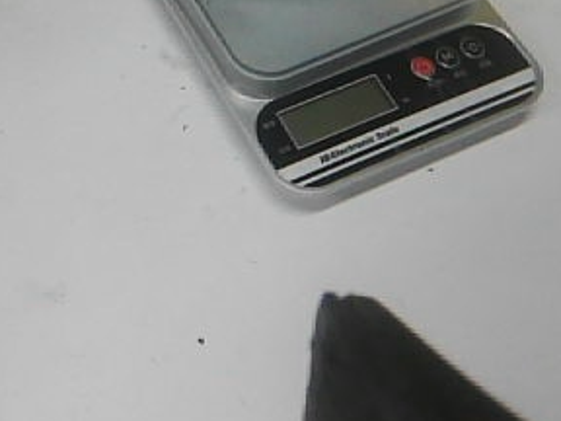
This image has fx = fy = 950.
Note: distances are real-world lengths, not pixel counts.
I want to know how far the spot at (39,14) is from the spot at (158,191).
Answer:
11.7 cm
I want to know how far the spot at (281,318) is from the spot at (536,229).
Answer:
12.8 cm
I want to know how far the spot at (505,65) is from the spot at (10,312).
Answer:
25.9 cm
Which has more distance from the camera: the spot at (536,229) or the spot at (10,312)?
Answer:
The spot at (536,229)
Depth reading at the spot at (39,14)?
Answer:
46.9 cm
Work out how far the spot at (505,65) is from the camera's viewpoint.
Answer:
47.4 cm
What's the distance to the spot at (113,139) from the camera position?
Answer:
44.5 cm
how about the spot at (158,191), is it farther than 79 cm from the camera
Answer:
No
